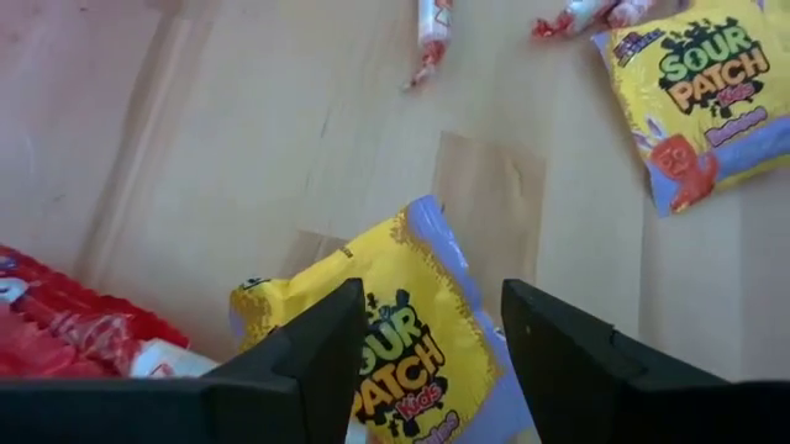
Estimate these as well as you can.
[request] If the camera pans steadily, which direction, right or left, makes the red square packet @ (62, 333) drop out of view soonest?
[1] right
[2] left
[reply] 1
[request] Suppose someone pokes the red square packet @ (62, 333) so it slides right in the picture; does it go away from the centre or toward the centre of the frame?
[1] toward the centre
[2] away from the centre
[reply] 1
